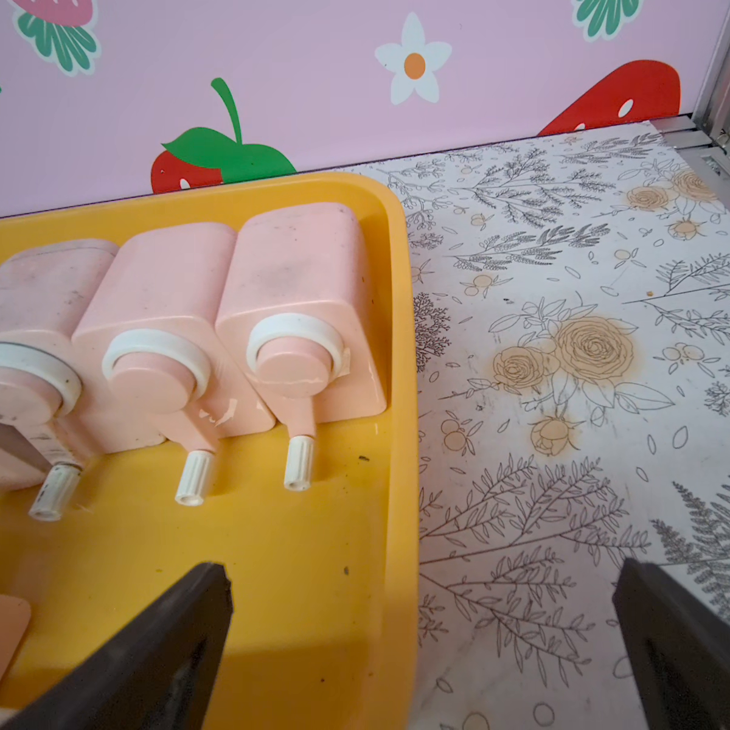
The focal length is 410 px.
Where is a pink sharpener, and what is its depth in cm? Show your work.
Location: (295, 305)
Edge pixels: (234, 356), (367, 339)
Size in the image = sqrt((367 - 234)^2 + (356 - 339)^2) = 134 px
Actual size ≈ 5.0 cm
Depth = focal length * actual size / size in the image = 410 * 5.0 / 134 = 15.3 cm
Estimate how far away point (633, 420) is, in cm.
19.1
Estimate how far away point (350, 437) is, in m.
0.201
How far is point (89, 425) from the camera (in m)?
0.186
